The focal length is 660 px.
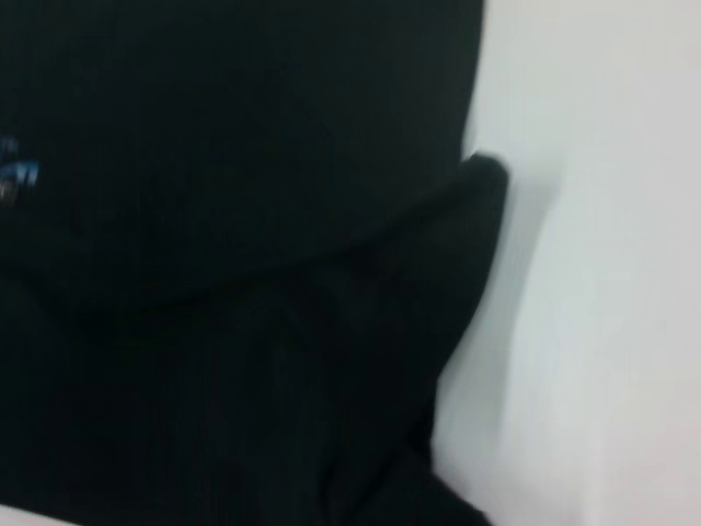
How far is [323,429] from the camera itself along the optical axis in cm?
27.1

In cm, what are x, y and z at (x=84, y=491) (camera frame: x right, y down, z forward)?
(-11.6, 9.7, 28.6)

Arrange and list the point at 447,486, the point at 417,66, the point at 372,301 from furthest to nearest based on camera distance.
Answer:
1. the point at 417,66
2. the point at 372,301
3. the point at 447,486

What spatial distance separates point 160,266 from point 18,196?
0.104 metres

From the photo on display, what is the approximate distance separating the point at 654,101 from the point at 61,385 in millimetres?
302

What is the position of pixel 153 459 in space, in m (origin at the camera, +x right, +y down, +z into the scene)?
(-0.087, 0.083, 0.286)

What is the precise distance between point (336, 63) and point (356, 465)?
209 mm

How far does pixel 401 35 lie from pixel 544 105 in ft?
0.290

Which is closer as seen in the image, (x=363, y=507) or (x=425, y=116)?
(x=363, y=507)

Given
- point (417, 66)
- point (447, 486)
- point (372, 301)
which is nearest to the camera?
point (447, 486)

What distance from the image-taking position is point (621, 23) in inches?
12.86

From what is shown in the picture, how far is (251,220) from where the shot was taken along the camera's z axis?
32.5cm

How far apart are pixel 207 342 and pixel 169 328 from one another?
22 mm

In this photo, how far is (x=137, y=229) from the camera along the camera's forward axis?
33.8cm

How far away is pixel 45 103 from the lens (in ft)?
1.280

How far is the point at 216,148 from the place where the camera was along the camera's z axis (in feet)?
1.149

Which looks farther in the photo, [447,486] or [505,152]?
[505,152]

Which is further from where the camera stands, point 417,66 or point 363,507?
point 417,66

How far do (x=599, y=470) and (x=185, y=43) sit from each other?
0.311 m

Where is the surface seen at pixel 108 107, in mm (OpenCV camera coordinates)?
(-140, -89, 378)

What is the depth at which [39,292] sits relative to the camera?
13.17 inches

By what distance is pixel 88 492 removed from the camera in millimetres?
285

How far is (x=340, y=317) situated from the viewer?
0.293 metres
